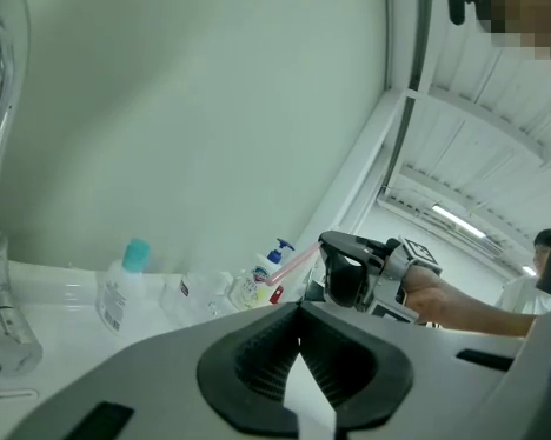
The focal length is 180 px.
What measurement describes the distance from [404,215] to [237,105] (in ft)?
13.112

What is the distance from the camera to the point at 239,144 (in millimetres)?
516

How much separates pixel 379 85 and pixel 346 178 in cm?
86.8

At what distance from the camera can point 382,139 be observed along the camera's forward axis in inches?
49.87

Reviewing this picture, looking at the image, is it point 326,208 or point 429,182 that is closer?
point 326,208

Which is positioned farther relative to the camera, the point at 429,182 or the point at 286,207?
the point at 429,182

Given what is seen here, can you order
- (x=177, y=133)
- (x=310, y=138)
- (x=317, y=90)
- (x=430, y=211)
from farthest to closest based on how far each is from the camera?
(x=430, y=211)
(x=310, y=138)
(x=317, y=90)
(x=177, y=133)

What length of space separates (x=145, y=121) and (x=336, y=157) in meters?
1.085

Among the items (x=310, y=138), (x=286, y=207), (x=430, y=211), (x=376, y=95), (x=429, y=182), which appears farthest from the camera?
(x=430, y=211)

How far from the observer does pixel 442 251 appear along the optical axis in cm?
286.6

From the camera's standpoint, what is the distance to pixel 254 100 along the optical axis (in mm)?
468

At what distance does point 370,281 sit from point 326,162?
0.982 meters

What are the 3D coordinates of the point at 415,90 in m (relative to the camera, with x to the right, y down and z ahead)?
(1.291, -1.268, 1.161)

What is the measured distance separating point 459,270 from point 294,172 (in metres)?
4.533

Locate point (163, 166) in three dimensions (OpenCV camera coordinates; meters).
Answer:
(-0.263, -0.123, 0.378)

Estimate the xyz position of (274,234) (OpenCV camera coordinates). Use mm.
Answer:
(-4, 81, 975)

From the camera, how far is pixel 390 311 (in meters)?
0.157

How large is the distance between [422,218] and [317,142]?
11.822 feet

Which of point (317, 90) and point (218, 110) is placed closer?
point (218, 110)

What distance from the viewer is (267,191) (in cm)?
74.0

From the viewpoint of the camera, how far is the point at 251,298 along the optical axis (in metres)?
0.391

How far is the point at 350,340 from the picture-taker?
63 millimetres

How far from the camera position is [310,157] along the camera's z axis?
0.861 m
